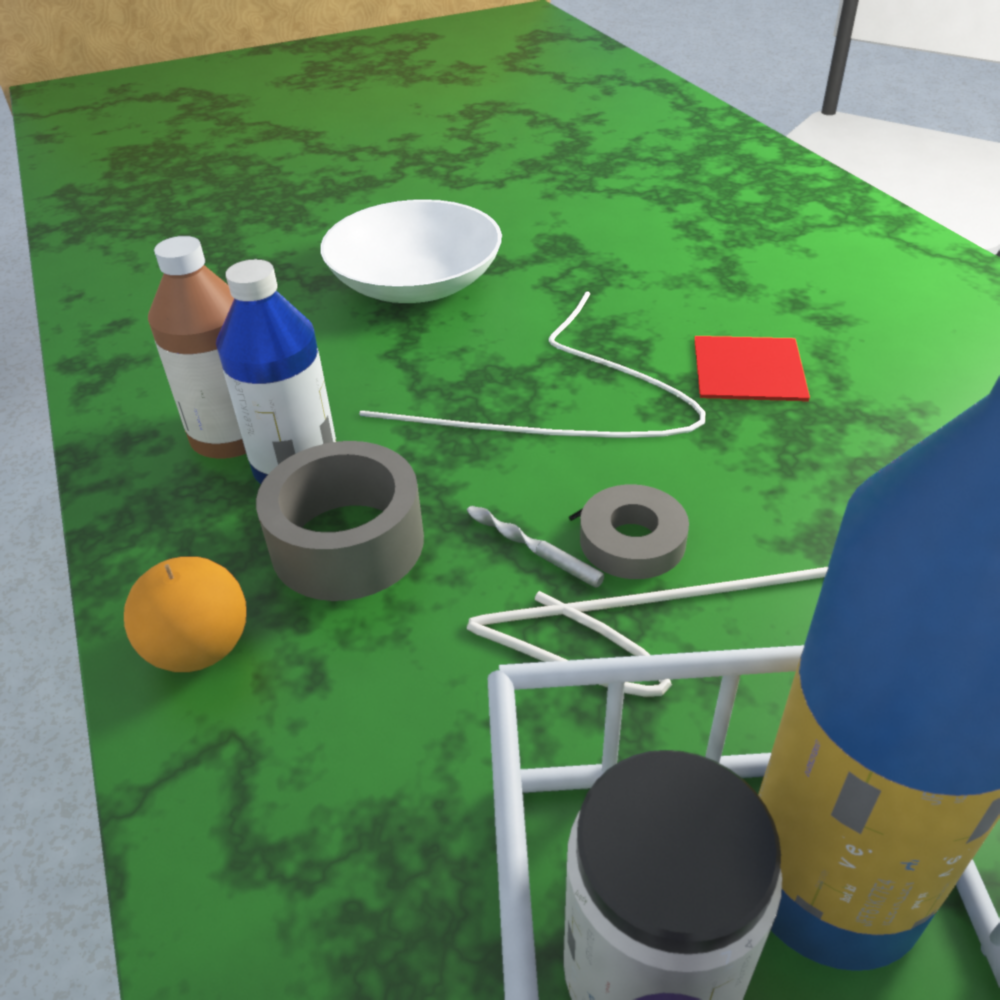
Q1. Depth reading at the tile at (750, 368)?
(A) 76.5 cm (B) 45.4 cm
A1. (A)

Q2. Compute the depth of the jar at (669, 881) in camera coordinates.
(A) 61.1 cm (B) 32.9 cm (C) 113.8 cm (D) 211.7 cm
A2. (B)

Q3. Determine the distance from the spot at pixel (857, 720) to the tile at (750, 368).
(A) 27.6 cm (B) 49.1 cm
A3. (B)

Q4. Would the spot at pixel (162, 346) be farther from the viewpoint than the spot at pixel (825, 880)?
(A) No (B) Yes
A4. (B)

Q5. Ranking the spot at pixel (486, 178) and the spot at pixel (857, 720) by distance from the camera, which comes out farther?
(A) the spot at pixel (486, 178) (B) the spot at pixel (857, 720)
A5. (A)

